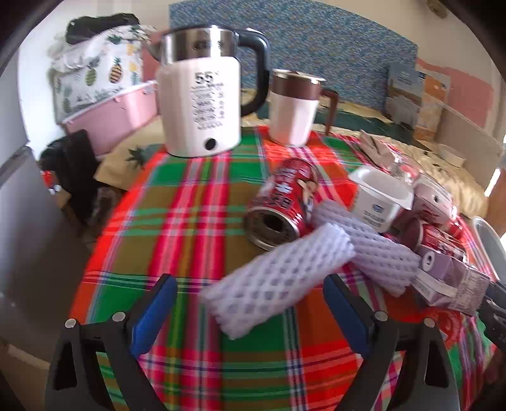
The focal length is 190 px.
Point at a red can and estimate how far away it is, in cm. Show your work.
Location: (284, 202)
Edge pixels: (262, 188), (308, 223)
Apparent size = √((308 - 262)² + (223 - 188)²) = 58 px
Actual size ≈ 4.6 cm
Distance = focal length · actual size / apparent size = 190 · 4.6 / 58 = 15.1 cm
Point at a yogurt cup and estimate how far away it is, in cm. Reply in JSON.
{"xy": [379, 196], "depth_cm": 13.6}
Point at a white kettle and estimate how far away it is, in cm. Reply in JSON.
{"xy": [202, 104], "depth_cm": 23.6}
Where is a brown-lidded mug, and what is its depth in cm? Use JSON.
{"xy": [296, 107], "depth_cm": 26.8}
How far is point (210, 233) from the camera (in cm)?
17.8
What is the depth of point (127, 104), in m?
0.65
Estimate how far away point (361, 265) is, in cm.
14.0
